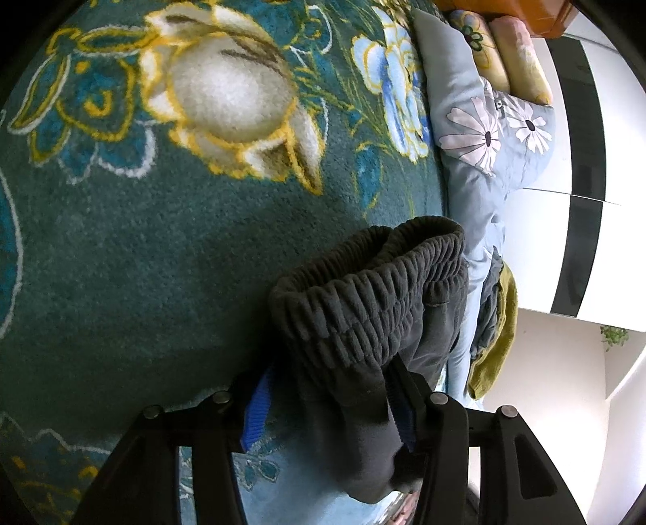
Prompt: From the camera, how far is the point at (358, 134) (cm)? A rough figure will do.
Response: 16

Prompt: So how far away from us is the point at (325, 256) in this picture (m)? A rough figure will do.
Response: 0.13

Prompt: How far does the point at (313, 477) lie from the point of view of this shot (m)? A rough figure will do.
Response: 0.17

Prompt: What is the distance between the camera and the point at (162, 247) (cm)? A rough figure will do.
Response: 8

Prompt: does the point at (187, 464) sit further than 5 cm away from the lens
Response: Yes.

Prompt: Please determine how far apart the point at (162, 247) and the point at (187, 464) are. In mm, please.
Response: 103

